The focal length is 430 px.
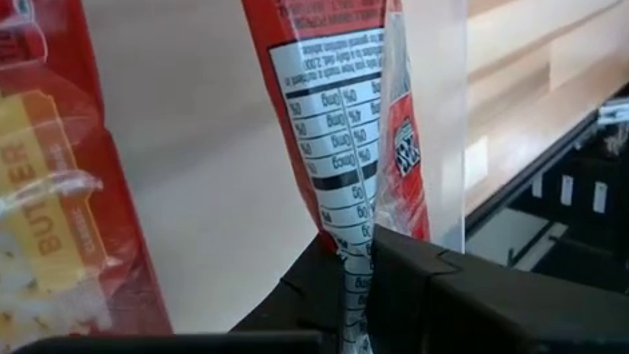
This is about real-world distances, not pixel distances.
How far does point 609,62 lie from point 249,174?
1.522 ft

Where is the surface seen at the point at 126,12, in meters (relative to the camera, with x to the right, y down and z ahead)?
(-0.065, -0.056, 0.146)

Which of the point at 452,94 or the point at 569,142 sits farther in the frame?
the point at 569,142

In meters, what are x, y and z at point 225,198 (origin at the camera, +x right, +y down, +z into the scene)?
(-0.039, 0.009, 0.190)

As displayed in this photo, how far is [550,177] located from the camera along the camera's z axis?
2.254 feet

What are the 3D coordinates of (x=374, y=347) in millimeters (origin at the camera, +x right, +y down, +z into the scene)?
(12, 34, 86)

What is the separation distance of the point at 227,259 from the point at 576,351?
0.18 metres

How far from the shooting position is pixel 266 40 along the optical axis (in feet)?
0.26

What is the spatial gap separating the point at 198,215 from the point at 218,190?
0.01 metres

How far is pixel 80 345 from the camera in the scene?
0.116 ft

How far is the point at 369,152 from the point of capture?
0.285 ft

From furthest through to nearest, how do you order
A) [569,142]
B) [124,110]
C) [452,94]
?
[569,142], [452,94], [124,110]

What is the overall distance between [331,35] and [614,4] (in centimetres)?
49.3

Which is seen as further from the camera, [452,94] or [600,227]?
[600,227]

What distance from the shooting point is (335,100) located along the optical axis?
8.3 centimetres

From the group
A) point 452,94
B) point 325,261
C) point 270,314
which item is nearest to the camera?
point 270,314

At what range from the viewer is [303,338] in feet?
0.12

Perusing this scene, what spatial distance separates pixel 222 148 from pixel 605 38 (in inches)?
17.67

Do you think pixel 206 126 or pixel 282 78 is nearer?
pixel 282 78

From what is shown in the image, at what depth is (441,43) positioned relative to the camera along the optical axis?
0.27 metres

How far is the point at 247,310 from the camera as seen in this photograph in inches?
8.36

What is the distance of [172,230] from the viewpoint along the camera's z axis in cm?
17.6
